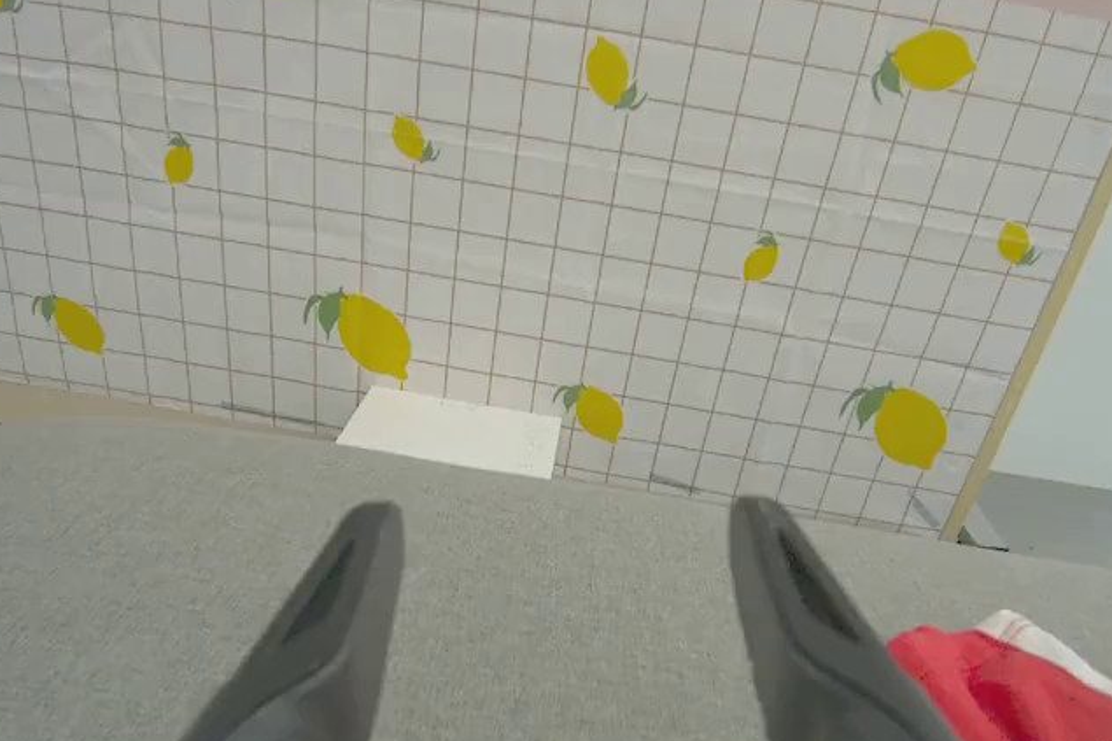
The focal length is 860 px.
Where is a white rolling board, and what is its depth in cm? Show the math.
Pixel: (414, 424)
Edge pixels: (355, 414), (555, 449)
Size in pixels = sqrt((555 - 355)^2 + (449 - 414)^2) = 203 px
Real size ≈ 21.9 cm
Depth = focal length * real size / size in pixels = 860 * 21.9 / 203 = 92.8 cm
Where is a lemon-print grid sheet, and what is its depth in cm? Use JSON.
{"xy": [538, 211], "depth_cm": 84.9}
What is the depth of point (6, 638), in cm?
30.6
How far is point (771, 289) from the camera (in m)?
0.864
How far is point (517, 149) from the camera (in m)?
0.821
